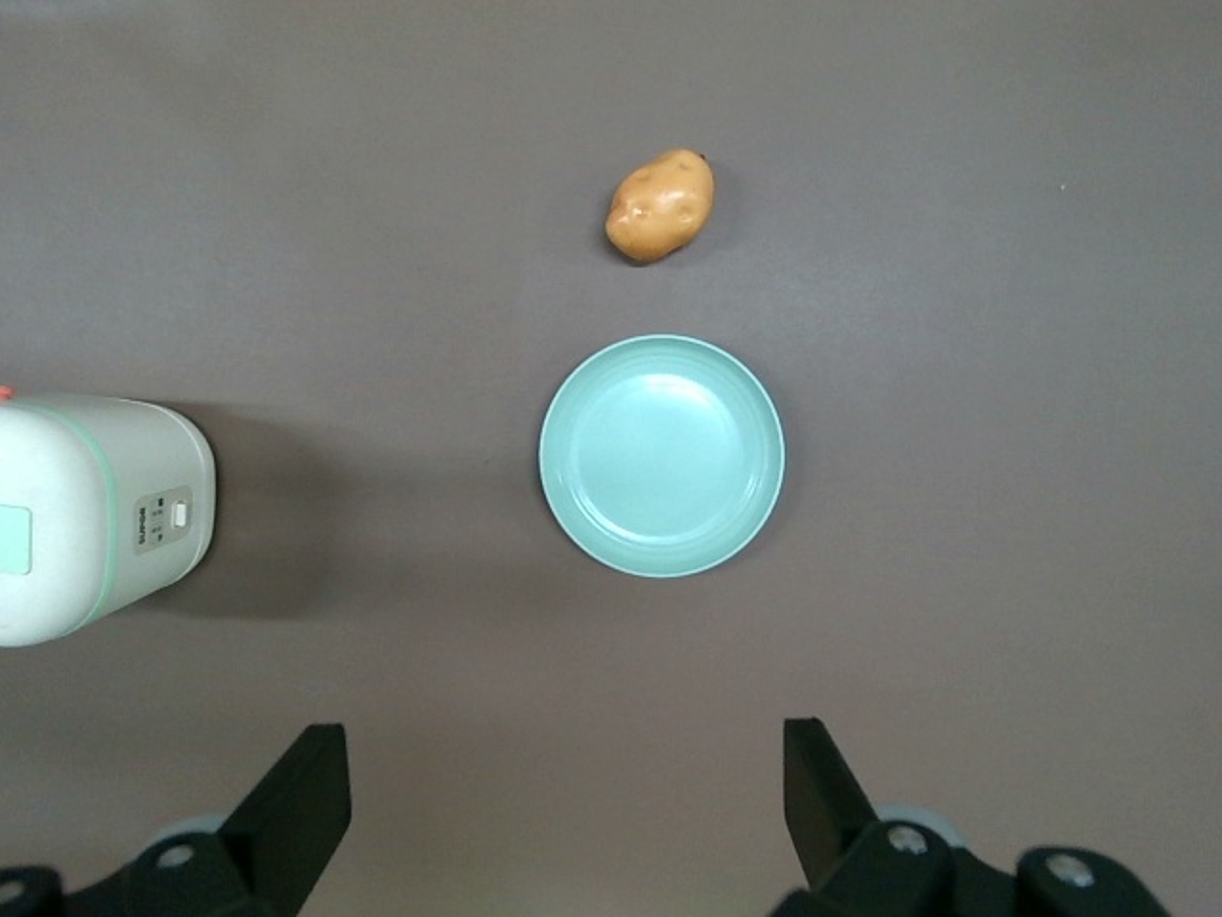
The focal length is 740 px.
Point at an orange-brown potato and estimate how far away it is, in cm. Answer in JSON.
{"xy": [659, 205], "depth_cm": 54.7}
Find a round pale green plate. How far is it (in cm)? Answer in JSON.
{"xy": [659, 455], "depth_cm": 61.6}
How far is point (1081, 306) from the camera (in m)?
0.60
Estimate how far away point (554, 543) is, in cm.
63.6
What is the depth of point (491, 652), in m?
0.65
